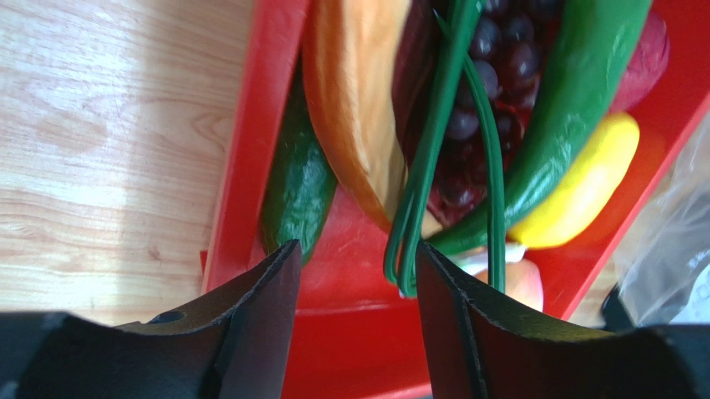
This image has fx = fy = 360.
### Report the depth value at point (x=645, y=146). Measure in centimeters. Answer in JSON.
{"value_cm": 25}

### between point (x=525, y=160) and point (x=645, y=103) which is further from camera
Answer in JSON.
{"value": "point (x=645, y=103)"}

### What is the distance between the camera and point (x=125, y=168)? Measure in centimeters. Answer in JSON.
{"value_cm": 17}

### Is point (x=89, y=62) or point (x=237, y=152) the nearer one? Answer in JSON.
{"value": "point (x=237, y=152)"}

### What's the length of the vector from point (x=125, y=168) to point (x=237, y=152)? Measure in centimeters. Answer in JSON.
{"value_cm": 10}

